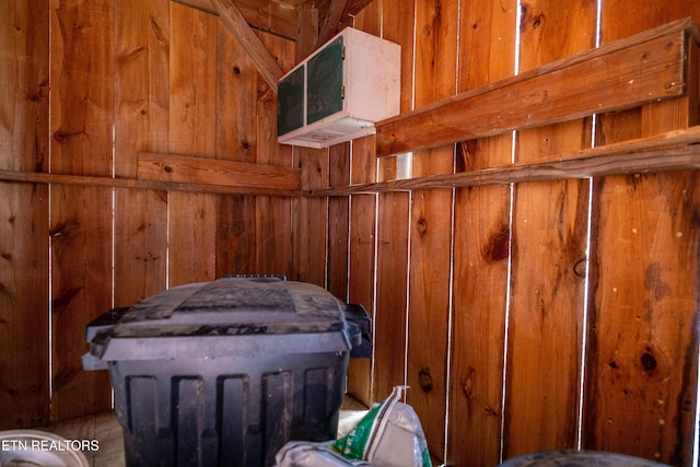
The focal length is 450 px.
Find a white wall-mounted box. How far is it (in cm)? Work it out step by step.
Location: (339, 91)
Edges: (278, 136), (399, 47)
Span in pixels = √((399 - 278)² + (136 - 47)²) = 150 px
True span ≈ 67.9 cm
Depth = focal length · true span / span in pixels = 450 · 67.9 / 150 = 203.7 cm
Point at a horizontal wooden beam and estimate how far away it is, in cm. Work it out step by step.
Location: (551, 93)
Edges: (376, 143), (687, 54)
Span in pixels = √((687 - 376)² + (143 - 54)²) = 323 px
True span ≈ 97.7 cm
Depth = focal length · true span / span in pixels = 450 · 97.7 / 323 = 136.1 cm
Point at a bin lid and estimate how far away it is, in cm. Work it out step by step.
Location: (229, 322)
Edges: (86, 333), (358, 326)
Span in pixels = √((358 - 86)² + (333 - 326)²) = 272 px
True span ≈ 73.1 cm
Depth = focal length · true span / span in pixels = 450 · 73.1 / 272 = 120.9 cm
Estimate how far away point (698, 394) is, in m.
1.183
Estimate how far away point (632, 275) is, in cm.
129.6
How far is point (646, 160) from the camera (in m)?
1.169
